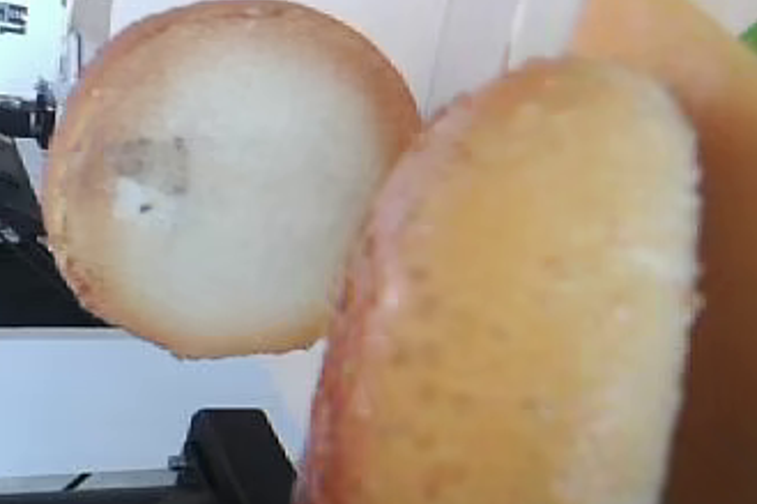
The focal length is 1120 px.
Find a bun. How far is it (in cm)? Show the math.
Pixel: (231, 132)
Opposite edges: (141, 334), (296, 5)
Size in the image = sqrt((296 - 141)^2 + (334 - 5)^2) = 364 px
True size: about 9.0 cm
Distance = focal length * true size / size in the image = 1120 * 9.0 / 364 = 27.7 cm
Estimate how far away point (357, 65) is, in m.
0.276
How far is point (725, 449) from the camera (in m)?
0.133
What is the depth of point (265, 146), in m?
0.274
